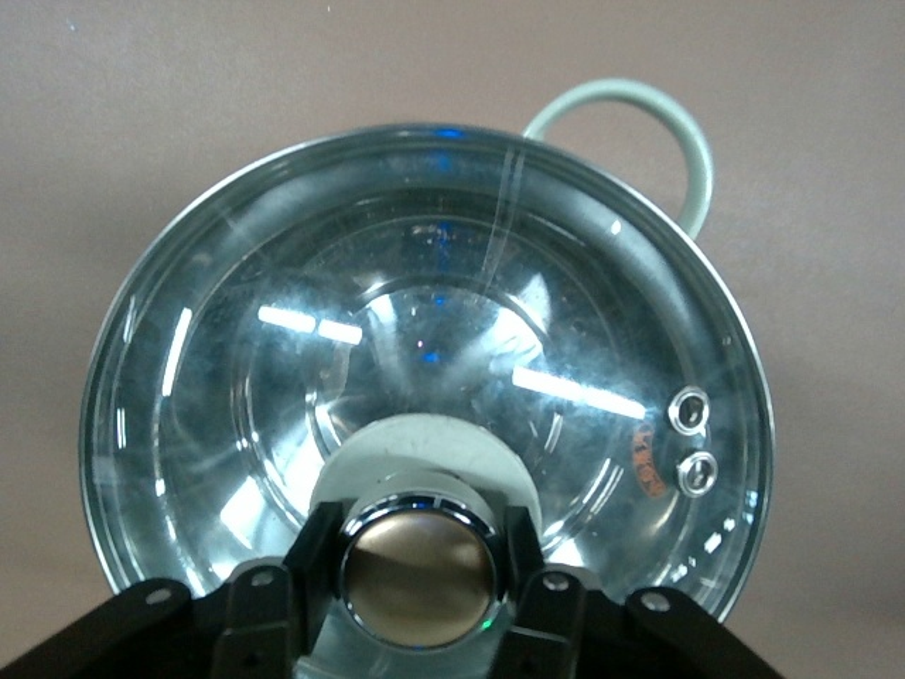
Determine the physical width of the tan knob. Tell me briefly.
Side to side, the width of the tan knob is about 3.7cm.
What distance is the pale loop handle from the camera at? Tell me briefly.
The camera sees the pale loop handle at a depth of 29.5cm.
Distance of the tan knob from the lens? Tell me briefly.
Measured from the camera, the tan knob is 13.2cm away.
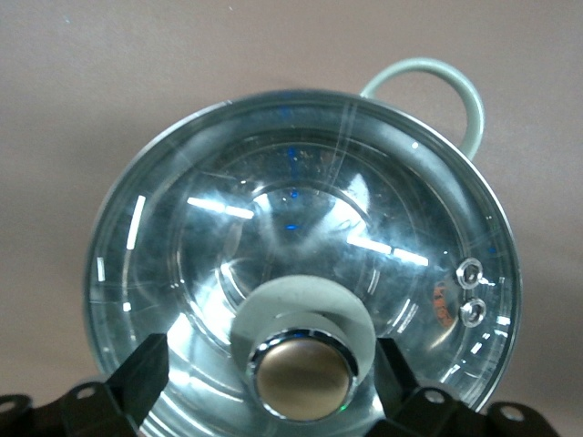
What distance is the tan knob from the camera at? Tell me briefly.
The camera sees the tan knob at a depth of 13.2cm.
